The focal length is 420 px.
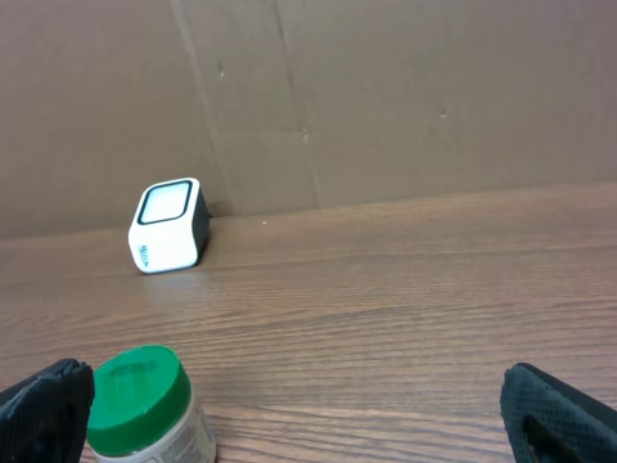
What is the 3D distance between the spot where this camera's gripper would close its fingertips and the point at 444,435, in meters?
0.228

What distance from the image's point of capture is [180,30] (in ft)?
1.916

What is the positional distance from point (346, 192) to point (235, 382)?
36.8 cm

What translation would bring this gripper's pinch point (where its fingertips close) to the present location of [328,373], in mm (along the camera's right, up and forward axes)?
(17, -84, 252)

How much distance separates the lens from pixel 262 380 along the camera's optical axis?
1.166 ft

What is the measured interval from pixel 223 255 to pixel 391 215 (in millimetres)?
243

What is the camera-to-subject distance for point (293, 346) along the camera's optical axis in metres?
0.385

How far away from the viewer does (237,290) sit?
0.493 metres

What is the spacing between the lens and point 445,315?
383mm

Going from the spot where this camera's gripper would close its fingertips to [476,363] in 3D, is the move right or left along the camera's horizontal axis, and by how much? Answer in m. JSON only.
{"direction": "right", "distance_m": 0.132}

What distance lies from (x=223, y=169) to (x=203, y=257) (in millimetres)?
165

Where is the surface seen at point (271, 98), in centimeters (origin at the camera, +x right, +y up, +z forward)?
(-5.3, 19.3, 60.3)

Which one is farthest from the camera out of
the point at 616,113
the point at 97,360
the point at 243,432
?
the point at 616,113

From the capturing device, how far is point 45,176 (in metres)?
0.774

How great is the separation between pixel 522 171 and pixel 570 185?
6.2 cm

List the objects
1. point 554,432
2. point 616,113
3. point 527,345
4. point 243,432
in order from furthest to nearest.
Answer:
1. point 616,113
2. point 527,345
3. point 243,432
4. point 554,432

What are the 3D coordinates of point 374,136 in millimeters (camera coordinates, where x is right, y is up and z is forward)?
(95, 136, 599)

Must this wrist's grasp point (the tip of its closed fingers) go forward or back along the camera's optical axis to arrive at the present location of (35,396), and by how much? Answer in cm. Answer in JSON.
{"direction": "back", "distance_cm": 2.2}

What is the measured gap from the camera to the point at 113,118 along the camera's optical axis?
0.678 meters

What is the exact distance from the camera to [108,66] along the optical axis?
2.083 feet

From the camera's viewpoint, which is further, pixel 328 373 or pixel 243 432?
pixel 328 373

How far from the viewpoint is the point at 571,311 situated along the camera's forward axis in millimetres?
355

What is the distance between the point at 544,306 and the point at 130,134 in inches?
25.06

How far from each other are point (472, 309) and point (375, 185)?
29.2 centimetres

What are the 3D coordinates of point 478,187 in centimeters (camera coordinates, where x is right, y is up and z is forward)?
(24.5, 6.4, 60.2)

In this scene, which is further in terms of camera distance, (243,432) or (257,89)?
(257,89)

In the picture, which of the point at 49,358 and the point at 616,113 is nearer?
the point at 49,358
